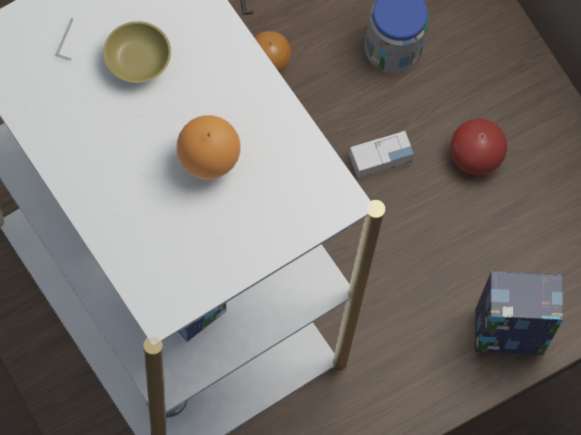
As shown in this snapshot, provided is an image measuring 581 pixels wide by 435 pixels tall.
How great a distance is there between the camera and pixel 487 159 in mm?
2999

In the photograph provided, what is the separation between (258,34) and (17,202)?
0.559m

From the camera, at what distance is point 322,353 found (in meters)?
2.946

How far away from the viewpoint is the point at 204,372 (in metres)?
2.607

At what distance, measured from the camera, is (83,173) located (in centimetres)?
235.8

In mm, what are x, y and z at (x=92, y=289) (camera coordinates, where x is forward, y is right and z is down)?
(2638, -250, 91)

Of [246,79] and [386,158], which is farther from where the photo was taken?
[386,158]

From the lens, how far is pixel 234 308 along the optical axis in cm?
263.7

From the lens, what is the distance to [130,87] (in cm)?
239.7

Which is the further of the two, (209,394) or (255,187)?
(209,394)

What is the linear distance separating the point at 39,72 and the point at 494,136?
839 mm

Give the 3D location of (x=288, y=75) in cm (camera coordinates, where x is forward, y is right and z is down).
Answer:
(310.1, -0.3, -21.1)

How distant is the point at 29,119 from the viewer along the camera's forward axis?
7.803 feet

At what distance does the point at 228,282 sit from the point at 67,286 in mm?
689

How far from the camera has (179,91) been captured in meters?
2.398

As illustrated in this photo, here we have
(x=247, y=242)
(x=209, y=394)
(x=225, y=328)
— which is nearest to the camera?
(x=247, y=242)

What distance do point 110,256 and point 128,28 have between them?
0.896 feet
